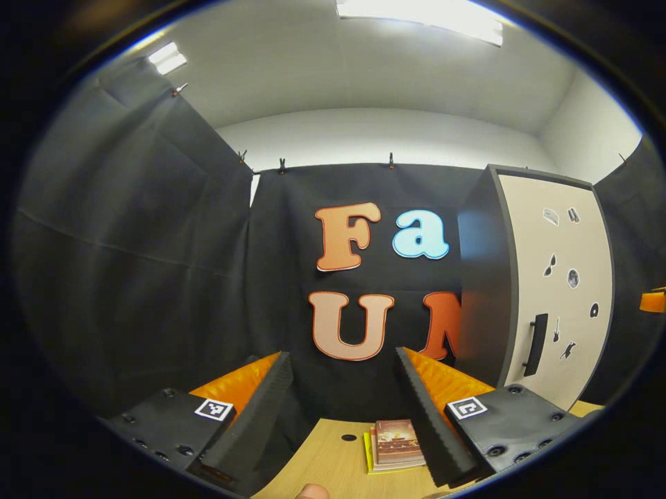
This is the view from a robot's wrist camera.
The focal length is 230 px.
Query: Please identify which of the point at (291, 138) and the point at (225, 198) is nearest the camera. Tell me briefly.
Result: The point at (225, 198) is nearer.
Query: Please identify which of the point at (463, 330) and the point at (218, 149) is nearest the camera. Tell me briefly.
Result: The point at (463, 330) is nearer.
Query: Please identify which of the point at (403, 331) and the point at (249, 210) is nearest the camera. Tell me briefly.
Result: The point at (403, 331) is nearer.
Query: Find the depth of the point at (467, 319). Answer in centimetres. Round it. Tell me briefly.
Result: The depth is 53 cm.
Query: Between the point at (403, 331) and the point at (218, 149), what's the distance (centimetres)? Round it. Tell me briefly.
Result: Roughly 111 cm in a straight line.
